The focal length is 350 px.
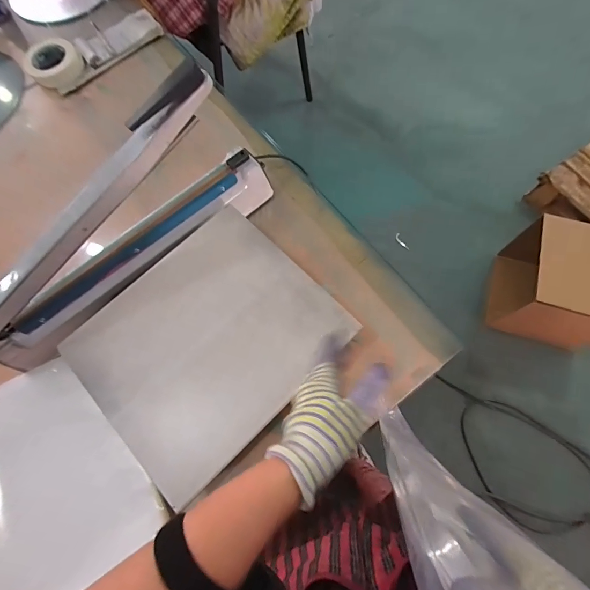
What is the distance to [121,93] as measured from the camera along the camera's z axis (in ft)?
2.76

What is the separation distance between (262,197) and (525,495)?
1221 mm

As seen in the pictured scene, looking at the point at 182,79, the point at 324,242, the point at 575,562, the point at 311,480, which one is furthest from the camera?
the point at 575,562

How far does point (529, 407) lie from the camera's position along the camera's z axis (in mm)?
1191

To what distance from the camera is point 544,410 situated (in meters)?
1.21

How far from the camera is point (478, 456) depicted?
3.813ft

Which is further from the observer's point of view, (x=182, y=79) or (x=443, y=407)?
(x=443, y=407)

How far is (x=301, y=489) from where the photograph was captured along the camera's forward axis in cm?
26.8

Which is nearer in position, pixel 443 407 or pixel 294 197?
pixel 294 197

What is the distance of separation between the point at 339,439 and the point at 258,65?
5.569 feet

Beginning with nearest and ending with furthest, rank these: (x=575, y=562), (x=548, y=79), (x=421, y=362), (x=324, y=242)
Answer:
1. (x=421, y=362)
2. (x=324, y=242)
3. (x=575, y=562)
4. (x=548, y=79)

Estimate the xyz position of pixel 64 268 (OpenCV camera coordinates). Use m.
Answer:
(-0.333, -0.038, 0.512)

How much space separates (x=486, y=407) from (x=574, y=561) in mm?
470

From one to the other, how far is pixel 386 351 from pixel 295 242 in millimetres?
246

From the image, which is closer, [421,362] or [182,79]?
[182,79]

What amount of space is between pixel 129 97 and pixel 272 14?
25.57 inches

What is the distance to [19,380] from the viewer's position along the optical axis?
1.800 ft

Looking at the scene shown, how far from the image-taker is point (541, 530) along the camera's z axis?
107.9 centimetres

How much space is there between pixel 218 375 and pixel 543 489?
1.18 meters

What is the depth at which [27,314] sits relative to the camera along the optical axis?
20.32 inches

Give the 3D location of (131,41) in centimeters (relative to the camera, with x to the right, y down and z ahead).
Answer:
(-38.6, -59.6, 83.3)

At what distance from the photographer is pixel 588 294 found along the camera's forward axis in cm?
99.4

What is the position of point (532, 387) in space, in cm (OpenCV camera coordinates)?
(80.6, 31.3, 120.0)
